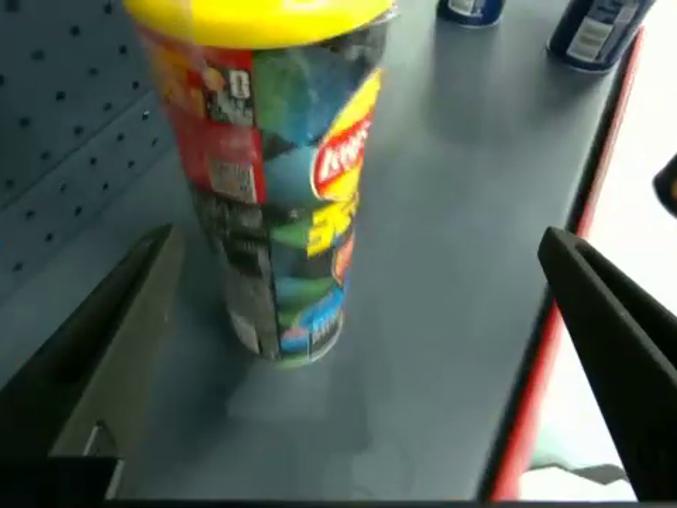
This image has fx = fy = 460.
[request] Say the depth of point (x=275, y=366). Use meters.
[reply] roughly 0.257 m
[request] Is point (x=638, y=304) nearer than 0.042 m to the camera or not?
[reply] no
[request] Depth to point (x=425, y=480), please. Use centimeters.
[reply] roughly 22.8 cm
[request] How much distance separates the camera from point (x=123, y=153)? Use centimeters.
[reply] roughly 30.6 cm
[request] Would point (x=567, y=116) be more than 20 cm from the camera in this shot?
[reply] yes
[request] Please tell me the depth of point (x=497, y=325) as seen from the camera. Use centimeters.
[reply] roughly 27.6 cm
